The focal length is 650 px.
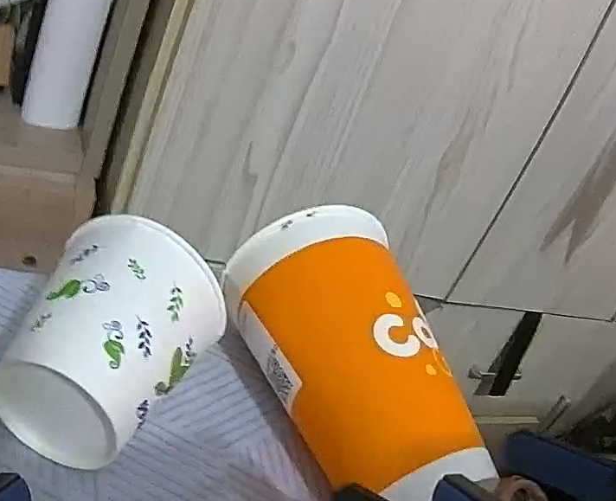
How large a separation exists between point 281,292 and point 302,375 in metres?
0.036

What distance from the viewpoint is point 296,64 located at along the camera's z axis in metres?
0.508

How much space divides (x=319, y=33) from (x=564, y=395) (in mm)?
774

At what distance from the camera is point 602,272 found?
82.2cm

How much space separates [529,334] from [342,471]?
671 mm

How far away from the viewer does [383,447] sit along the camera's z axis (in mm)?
226

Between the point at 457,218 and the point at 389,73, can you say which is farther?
the point at 457,218

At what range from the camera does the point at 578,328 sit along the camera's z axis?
890mm

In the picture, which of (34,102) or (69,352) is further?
(34,102)

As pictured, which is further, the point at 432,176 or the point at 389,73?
the point at 432,176

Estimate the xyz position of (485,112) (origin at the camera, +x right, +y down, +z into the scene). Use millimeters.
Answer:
(171, -133, 594)

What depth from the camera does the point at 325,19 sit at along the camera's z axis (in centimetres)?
49.2

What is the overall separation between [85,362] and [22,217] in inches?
15.78

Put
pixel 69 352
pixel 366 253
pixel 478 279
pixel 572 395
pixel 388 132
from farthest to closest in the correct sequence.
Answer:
pixel 572 395, pixel 478 279, pixel 388 132, pixel 366 253, pixel 69 352

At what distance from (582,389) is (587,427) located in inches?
4.46

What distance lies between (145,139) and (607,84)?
1.535 ft

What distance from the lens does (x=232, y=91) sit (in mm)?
505

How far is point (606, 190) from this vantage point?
28.10 inches

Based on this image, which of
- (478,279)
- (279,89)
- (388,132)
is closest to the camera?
(279,89)

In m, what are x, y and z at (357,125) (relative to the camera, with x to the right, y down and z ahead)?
(0.045, -0.110, 0.560)

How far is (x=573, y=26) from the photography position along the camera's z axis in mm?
561

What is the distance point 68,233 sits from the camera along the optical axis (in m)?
0.563

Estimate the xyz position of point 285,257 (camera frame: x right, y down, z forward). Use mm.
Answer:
(-9, 3, 273)
